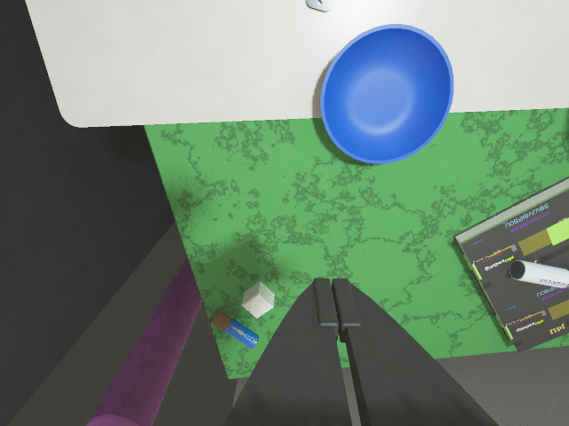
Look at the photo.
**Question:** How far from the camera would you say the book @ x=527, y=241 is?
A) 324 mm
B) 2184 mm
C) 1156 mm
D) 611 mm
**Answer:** A) 324 mm

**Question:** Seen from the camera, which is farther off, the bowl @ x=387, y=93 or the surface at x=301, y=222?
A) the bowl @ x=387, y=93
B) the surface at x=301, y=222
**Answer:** B) the surface at x=301, y=222

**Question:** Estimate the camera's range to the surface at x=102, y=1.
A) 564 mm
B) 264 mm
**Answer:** B) 264 mm

